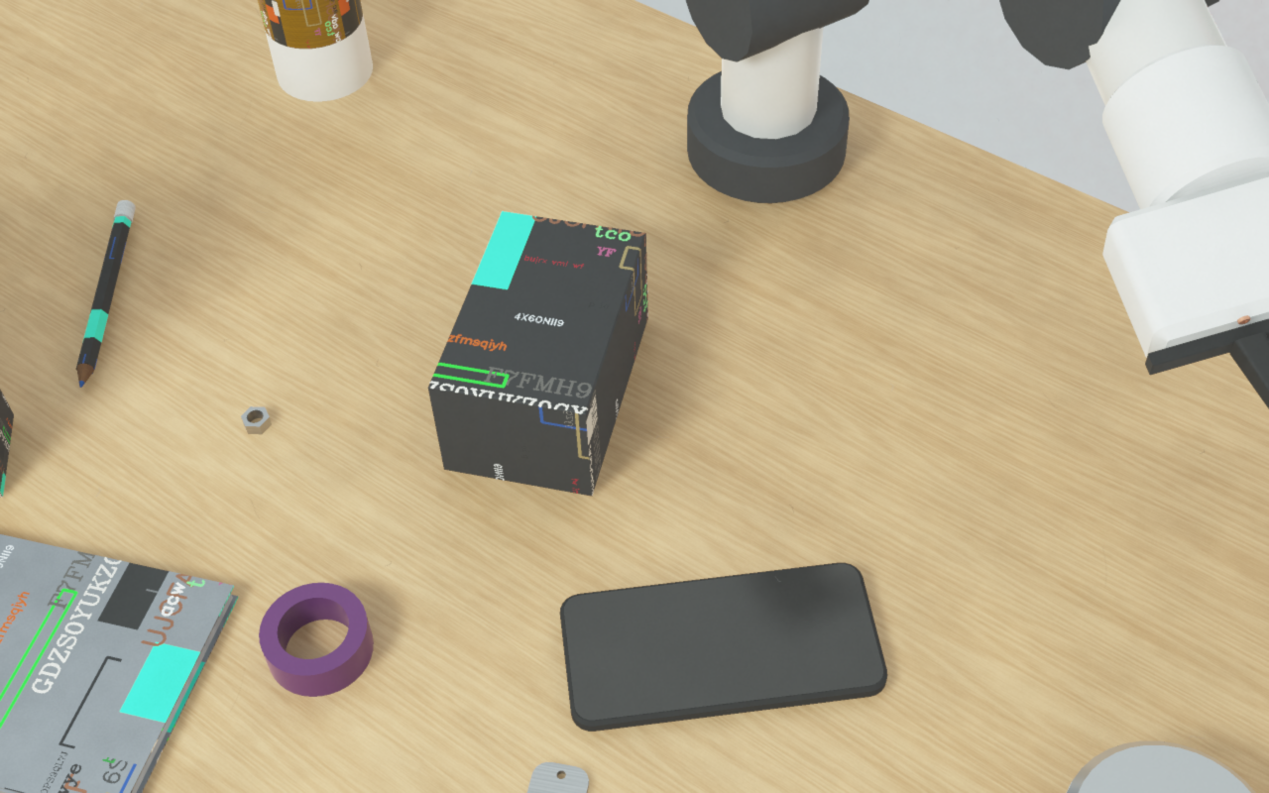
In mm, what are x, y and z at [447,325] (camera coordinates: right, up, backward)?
(-101, 38, -839)

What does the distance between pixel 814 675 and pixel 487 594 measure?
15.7cm

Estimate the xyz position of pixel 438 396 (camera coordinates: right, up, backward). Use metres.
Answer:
(-0.092, 0.000, -0.731)

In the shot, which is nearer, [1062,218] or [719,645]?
[719,645]

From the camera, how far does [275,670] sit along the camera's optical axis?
0.69 m

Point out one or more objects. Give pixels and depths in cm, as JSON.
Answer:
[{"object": "nut", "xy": [253, 415], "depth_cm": 79.9}, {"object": "box", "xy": [541, 353], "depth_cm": 73.8}]

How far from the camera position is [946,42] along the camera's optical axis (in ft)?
7.40

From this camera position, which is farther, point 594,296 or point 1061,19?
point 594,296

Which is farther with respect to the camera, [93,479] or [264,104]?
[264,104]

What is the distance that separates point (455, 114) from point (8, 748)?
45.6 centimetres

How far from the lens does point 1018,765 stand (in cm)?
66.8

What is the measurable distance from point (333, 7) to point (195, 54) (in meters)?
0.13

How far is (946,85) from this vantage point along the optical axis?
2.19 m

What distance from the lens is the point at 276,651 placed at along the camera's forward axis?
2.267 ft

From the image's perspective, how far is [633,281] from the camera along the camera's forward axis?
30.53 inches

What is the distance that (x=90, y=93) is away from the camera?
0.97m

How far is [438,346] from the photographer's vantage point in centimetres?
83.0

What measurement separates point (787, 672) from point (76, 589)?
33.1cm
